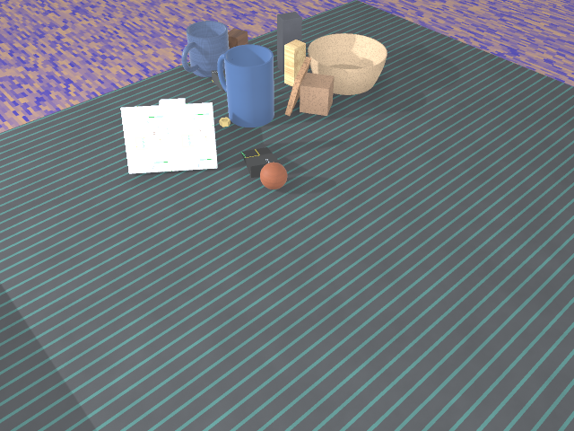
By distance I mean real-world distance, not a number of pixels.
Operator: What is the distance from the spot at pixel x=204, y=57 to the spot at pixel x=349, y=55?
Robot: ~28.2 cm.
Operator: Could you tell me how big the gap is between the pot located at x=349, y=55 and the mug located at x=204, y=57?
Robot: ~15.4 cm.
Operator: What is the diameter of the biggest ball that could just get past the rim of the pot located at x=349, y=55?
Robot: ~14.2 cm.
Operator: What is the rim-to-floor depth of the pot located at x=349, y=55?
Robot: ~5.6 cm.
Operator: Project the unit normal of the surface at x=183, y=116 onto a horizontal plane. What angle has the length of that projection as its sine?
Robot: ~63°.
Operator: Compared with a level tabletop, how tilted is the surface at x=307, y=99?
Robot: ~90°.
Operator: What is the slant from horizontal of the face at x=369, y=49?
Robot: ~77°.
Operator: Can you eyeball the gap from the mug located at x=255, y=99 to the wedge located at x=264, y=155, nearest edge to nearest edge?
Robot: ~6.0 cm.
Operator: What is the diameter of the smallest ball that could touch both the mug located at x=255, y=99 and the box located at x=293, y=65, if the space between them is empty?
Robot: ~8.1 cm.
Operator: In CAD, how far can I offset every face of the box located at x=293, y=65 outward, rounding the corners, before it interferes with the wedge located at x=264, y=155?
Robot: ~19.5 cm.
